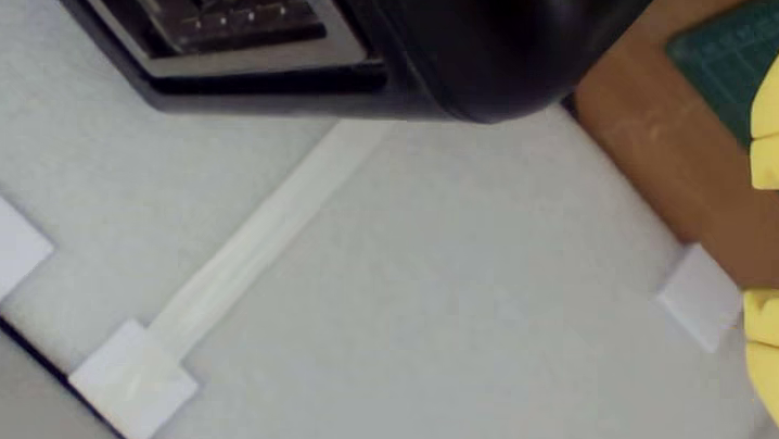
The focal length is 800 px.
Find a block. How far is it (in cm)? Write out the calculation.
Position in the image: (701, 297)
Endpoints: (675, 269), (732, 327)
Apparent size = √((732 - 675)² + (327 - 269)²) = 81 px
Physical size ≈ 7.6 cm
Distance = focal length × physical size / apparent size = 800 × 7.6 / 81 = 75.1 cm
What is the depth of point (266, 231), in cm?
63.0
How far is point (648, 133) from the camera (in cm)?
68.6
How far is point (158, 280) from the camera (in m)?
0.604
